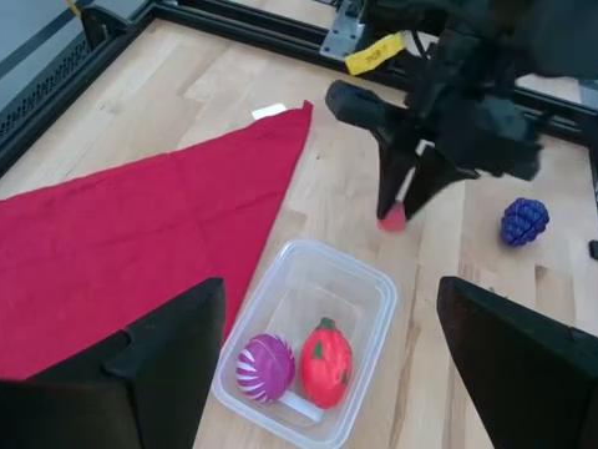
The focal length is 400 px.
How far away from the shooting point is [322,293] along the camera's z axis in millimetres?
431

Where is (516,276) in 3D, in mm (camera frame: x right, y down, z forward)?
(258, 62, 476)

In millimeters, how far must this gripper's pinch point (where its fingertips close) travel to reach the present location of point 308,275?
333

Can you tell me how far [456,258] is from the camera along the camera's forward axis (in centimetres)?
47.8

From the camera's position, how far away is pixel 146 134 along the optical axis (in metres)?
0.52

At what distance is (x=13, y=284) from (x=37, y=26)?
2127mm

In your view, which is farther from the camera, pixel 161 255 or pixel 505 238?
pixel 505 238

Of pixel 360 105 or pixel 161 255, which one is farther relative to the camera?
pixel 161 255

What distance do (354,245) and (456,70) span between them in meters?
0.23

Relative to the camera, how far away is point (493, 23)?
25.1 centimetres

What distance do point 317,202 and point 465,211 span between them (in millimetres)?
194

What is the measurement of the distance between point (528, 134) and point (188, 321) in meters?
0.26

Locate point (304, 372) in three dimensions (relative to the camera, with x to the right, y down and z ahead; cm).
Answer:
(0.5, 12.9, 35.0)

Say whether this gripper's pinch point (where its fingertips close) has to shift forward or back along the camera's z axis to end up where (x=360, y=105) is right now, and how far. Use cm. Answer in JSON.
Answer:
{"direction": "forward", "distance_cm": 18.0}

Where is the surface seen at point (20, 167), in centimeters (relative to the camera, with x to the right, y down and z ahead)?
(-32.6, -6.6, 46.8)

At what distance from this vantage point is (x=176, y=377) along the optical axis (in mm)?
75

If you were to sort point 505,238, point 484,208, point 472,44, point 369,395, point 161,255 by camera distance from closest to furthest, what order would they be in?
1. point 472,44
2. point 369,395
3. point 161,255
4. point 505,238
5. point 484,208

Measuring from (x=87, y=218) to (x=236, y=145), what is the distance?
199mm

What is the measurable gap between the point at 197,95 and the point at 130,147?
129 mm

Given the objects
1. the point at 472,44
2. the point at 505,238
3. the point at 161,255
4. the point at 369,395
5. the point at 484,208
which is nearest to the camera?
the point at 472,44

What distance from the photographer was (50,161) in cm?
47.8

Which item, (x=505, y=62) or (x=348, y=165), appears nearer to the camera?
(x=505, y=62)

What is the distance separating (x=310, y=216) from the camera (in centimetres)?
48.6

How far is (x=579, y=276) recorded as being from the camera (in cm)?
48.8

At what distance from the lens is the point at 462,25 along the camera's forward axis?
0.28 metres

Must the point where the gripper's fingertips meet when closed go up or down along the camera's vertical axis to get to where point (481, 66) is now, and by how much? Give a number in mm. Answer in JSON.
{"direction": "up", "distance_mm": 130}

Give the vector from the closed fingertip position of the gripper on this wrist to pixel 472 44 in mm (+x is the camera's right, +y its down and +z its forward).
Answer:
(109, -143, 166)
